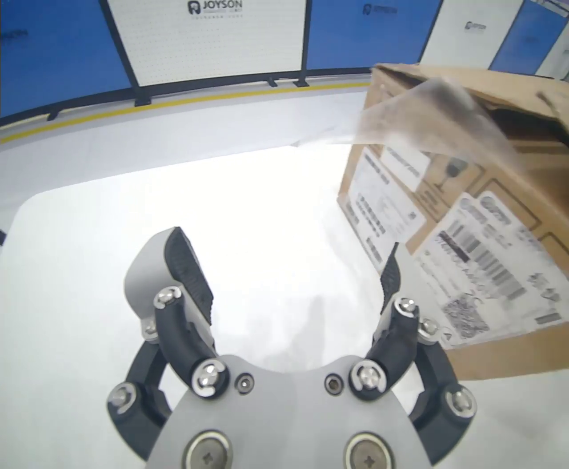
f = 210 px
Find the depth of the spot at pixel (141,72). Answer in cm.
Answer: It's about 162.6cm away.
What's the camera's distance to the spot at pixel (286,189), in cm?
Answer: About 32.1cm.
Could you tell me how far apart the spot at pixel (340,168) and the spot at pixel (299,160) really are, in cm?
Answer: Close to 7.0cm.
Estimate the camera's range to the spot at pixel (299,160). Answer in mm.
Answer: It's roughly 361mm from the lens.
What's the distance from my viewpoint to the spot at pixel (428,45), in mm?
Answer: The camera is 2292mm from the spot at pixel (428,45).
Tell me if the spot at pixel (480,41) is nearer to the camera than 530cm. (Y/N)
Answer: Y.
